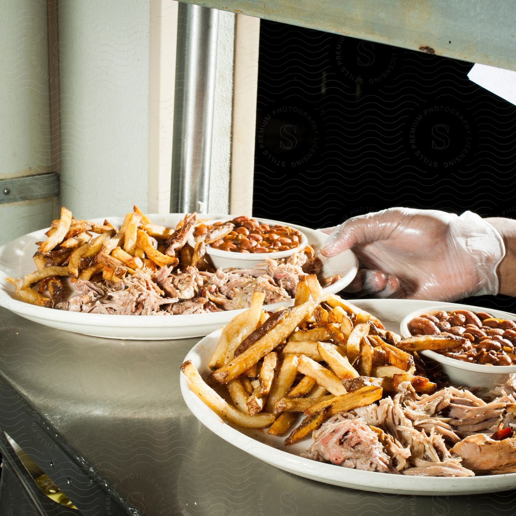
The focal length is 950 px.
depth check: the bowl of beans at (476, 343) vs the surface at (192, 44), which is farther
Use a full sentence. Between the bowl of beans at (476, 343) and the surface at (192, 44), the more distant from the lens is the surface at (192, 44).
How far does the clear plastic glove at (421, 253) lie from the point of view of this shot? Use a full sentence. The estimated depth of the clear plastic glove at (421, 253) from the camera is 846 millimeters.
Need the camera-distance difference: the small white ramekin at (474, 369) minus the surface at (353, 16). Use a full sentence. From the viewpoint, the small white ramekin at (474, 369) is farther than the surface at (353, 16) by approximately 143 millimeters.
depth from camera for the pile of french fries at (301, 363)
Use a full sentence. The camera depth at the pile of french fries at (301, 363) is 552 millimeters.
Depth reading at the surface at (123, 16)? Use a full sentence. The surface at (123, 16) lies at roughly 1103 millimeters from the camera.
Depth reading at the surface at (77, 455)? Answer in a sentence. The camera's distance to the surface at (77, 455) comes out to 529 millimeters.
